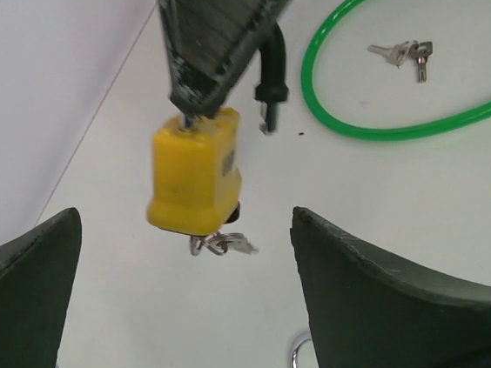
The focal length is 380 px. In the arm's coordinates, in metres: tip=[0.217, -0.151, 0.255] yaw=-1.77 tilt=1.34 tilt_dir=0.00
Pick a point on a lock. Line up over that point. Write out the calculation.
Lock: pixel (198, 180)
Going straight down, the gripper lands at: (186, 215)
Gap right in the picture ≈ 0.023 m
Gap up in the picture ≈ 0.004 m
Picture right, in the arm's axes = (cos(yaw), sin(yaw)) = (cos(-1.77), sin(-1.77)) = (-0.198, -0.980)
Picture up, in the arm's axes = (-sin(yaw), cos(yaw)) = (0.980, -0.198)
Move = gap right × picture right + gap up × picture up = 0.023 × (-0.198, -0.980) + 0.004 × (0.980, -0.198) = (-0.001, -0.023) m
New position = tip + move = (0.217, -0.151) + (-0.001, -0.023) = (0.216, -0.174) m
Length of the move = √((-0.001)² + (-0.023)²) = 0.023 m
Lined up already (within 0.02 m)? 0.023 ≥ 0.02, so no
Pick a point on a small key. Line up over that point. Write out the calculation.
Small key: pixel (420, 52)
Going straight down, the gripper lands at: (186, 215)
Gap right in the picture ≈ 0.081 m
Gap up in the picture ≈ 0.194 m
Picture right, in the arm's axes = (cos(yaw), sin(yaw)) = (cos(-1.77), sin(-1.77)) = (-0.198, -0.980)
Picture up, in the arm's axes = (-sin(yaw), cos(yaw)) = (0.980, -0.198)
Move = gap right × picture right + gap up × picture up = 0.081 × (-0.198, -0.980) + 0.194 × (0.980, -0.198) = (0.174, -0.118) m
New position = tip + move = (0.217, -0.151) + (0.174, -0.118) = (0.391, -0.269) m
Length of the move = √(0.174² + (-0.118)²) = 0.210 m
Lined up already (within 0.02 m)? 0.210 ≥ 0.02, so no
